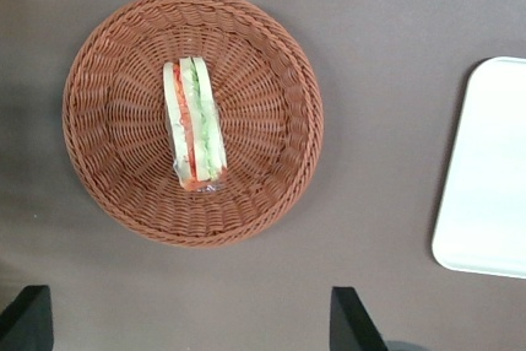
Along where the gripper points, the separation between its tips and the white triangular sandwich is 0.345 meters.
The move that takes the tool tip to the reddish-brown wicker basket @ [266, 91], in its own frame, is 0.057 meters to the right, 0.045 meters up and 0.402 meters forward.
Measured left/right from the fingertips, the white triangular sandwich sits 0.025 meters to the left.
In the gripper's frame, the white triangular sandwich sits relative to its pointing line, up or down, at 0.025 meters up.
